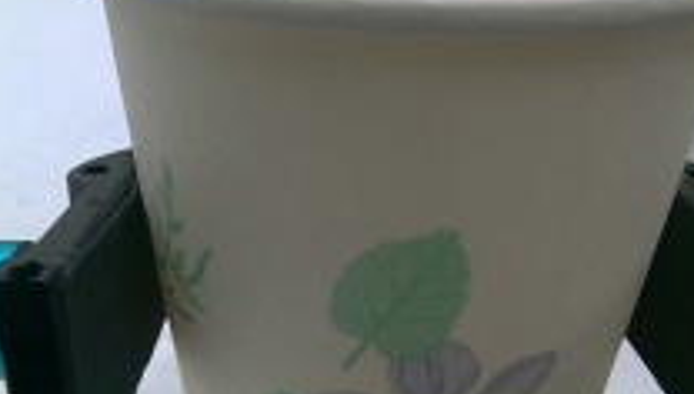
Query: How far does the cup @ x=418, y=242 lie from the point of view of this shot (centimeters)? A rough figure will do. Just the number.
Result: 7
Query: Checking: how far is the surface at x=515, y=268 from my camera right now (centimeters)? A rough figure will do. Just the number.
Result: 7
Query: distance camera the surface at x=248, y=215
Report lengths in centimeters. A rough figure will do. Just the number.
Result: 7
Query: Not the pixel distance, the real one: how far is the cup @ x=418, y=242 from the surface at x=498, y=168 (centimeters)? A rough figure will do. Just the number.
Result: 1
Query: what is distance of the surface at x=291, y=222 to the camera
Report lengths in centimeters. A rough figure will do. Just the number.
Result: 7
